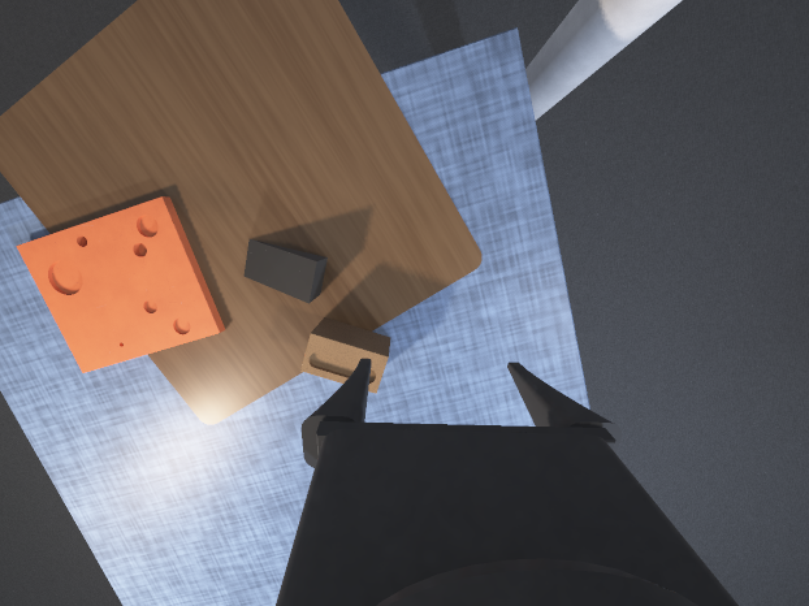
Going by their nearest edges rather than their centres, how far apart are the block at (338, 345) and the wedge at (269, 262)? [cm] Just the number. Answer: 3
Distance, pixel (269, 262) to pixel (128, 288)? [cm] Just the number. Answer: 17
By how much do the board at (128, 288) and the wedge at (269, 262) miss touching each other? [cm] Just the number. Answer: 5
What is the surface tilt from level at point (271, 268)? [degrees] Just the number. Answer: 27
